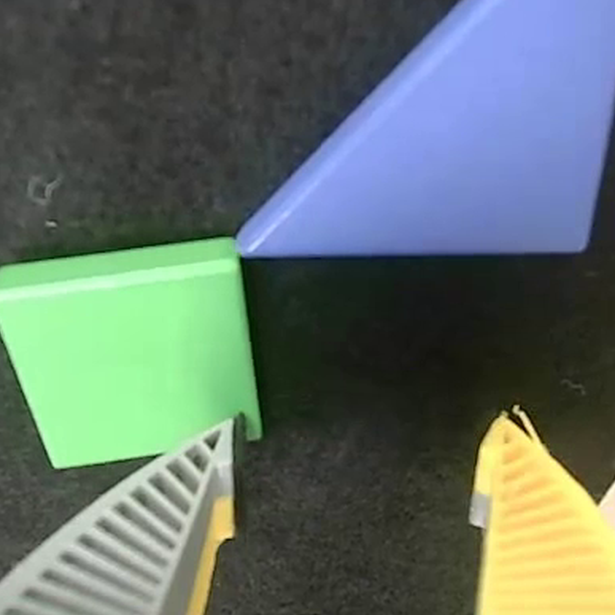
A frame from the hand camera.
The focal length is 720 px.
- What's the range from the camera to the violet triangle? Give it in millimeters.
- It's roughly 91 mm from the lens.
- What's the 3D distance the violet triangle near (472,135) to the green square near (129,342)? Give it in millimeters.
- roughly 56 mm
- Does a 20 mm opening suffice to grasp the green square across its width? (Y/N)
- N
